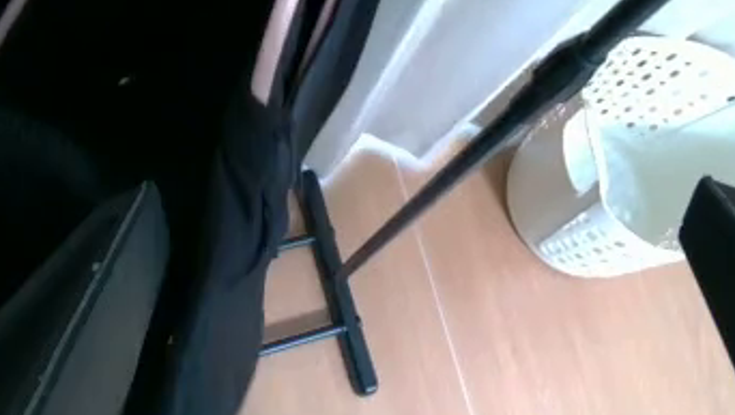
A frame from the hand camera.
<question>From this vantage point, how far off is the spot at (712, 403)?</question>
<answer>Maybe 4.5 ft.</answer>
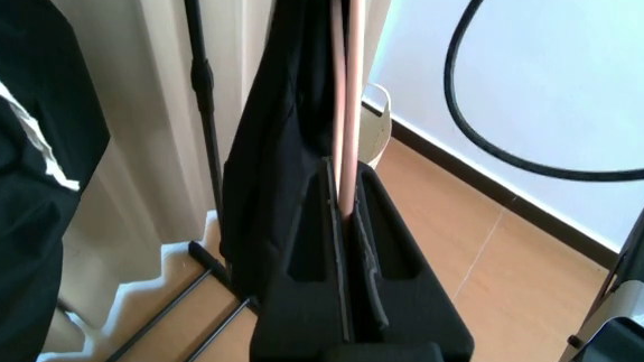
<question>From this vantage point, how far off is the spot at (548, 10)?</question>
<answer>Maybe 3.5 ft.</answer>
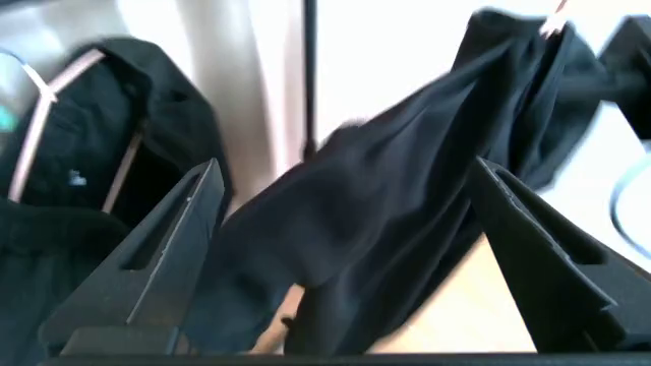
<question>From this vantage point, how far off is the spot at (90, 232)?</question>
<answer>Maybe 0.9 ft.</answer>
